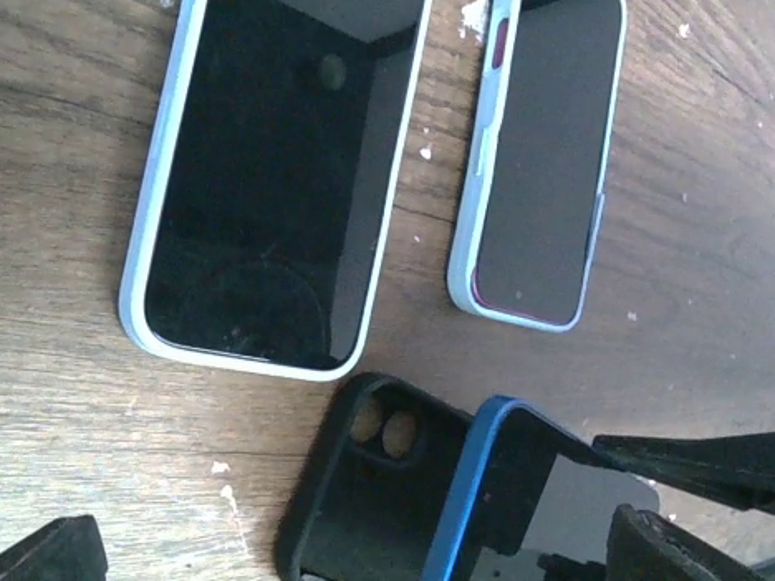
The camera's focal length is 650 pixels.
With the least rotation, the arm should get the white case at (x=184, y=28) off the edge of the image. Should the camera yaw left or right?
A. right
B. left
A
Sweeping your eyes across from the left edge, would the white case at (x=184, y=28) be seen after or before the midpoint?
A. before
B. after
A
